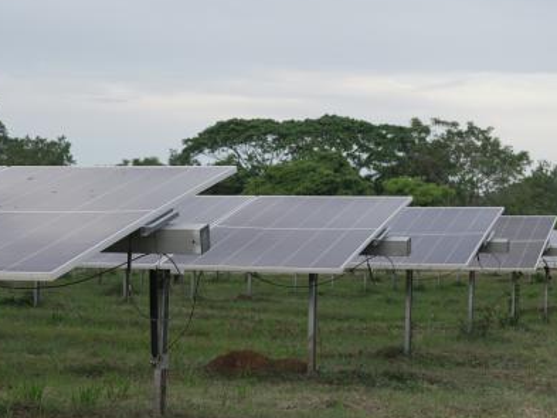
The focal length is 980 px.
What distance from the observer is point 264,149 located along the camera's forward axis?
77880 millimetres

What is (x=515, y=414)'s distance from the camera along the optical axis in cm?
1265

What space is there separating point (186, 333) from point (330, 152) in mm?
46111

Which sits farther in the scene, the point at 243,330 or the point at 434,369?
the point at 243,330

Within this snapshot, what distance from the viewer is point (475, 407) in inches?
521

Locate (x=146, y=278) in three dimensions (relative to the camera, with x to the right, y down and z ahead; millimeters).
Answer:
(-5091, 2689, 38171)

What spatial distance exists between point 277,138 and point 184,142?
7872 mm

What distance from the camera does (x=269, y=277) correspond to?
4418 centimetres

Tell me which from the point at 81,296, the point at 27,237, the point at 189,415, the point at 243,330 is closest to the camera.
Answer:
the point at 27,237

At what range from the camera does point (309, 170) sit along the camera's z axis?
207 ft

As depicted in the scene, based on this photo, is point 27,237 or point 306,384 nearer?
point 27,237

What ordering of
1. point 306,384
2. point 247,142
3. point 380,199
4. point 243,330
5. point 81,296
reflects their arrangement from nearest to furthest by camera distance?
point 306,384 → point 380,199 → point 243,330 → point 81,296 → point 247,142

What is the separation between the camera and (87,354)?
58.7ft

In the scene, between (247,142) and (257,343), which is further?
(247,142)

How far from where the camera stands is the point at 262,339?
71.7ft

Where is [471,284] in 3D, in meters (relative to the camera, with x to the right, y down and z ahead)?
(4.77, 1.86, 24.02)

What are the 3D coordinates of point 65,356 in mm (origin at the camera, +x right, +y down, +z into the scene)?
(-3754, 2608, 17512)

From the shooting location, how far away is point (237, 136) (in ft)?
255

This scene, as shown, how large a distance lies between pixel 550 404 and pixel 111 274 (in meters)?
27.7

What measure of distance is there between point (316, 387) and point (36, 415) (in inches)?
196

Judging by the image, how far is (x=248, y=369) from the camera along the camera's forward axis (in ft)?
53.4

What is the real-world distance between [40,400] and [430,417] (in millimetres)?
4854

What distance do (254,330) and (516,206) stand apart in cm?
5898
